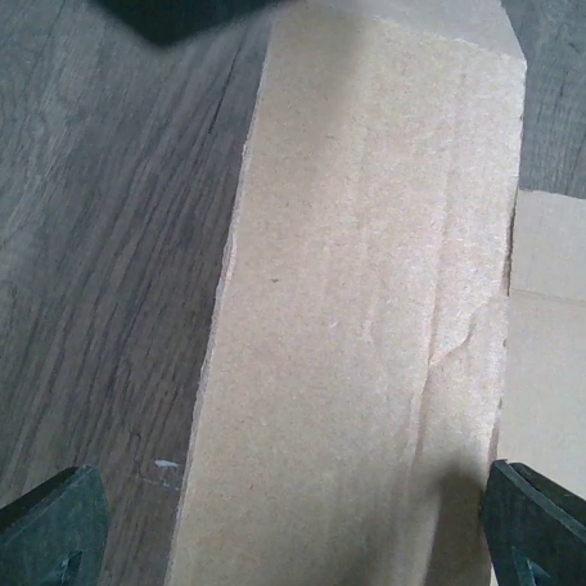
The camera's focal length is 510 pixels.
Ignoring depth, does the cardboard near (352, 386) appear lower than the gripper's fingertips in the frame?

no

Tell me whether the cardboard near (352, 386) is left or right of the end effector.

right

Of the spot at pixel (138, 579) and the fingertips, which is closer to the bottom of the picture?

the spot at pixel (138, 579)

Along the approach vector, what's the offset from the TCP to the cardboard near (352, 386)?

0.8 cm

